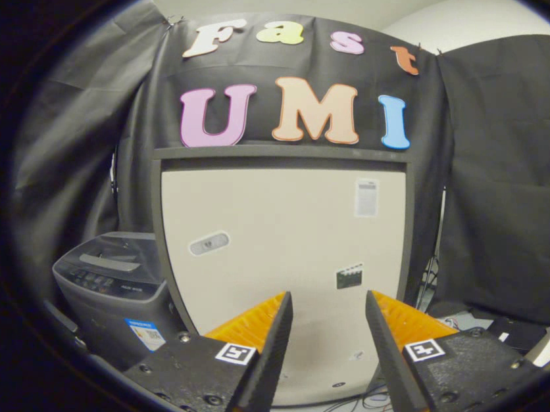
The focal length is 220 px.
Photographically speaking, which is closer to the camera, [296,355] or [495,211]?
[296,355]

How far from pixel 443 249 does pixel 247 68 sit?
144.8cm

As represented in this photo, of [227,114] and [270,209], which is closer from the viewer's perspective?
[270,209]

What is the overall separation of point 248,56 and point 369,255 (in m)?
0.916

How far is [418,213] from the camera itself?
0.843m

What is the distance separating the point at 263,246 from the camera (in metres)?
0.265

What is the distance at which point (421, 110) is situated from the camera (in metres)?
0.776

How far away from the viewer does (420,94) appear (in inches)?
30.34

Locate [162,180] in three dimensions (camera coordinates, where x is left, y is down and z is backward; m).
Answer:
(0.143, -0.035, -0.243)

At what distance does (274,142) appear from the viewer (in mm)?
726

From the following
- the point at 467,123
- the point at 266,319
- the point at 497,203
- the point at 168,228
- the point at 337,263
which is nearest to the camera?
the point at 266,319

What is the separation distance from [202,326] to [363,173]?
0.351 meters

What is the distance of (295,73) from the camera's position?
695 mm

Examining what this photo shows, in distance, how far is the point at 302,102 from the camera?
0.695 meters

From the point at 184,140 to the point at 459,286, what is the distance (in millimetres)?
1630

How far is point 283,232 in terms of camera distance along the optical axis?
26.6cm

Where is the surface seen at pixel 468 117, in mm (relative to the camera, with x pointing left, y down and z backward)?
(-983, -570, -709)

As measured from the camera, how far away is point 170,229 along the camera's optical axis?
251 millimetres

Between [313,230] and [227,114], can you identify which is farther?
[227,114]

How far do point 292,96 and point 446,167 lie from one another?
2.788ft

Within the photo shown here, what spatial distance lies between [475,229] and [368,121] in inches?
33.18

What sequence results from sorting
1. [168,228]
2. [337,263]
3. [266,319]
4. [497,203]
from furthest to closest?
[497,203], [337,263], [168,228], [266,319]

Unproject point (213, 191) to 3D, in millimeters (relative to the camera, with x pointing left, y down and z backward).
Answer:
(75, -19, -253)
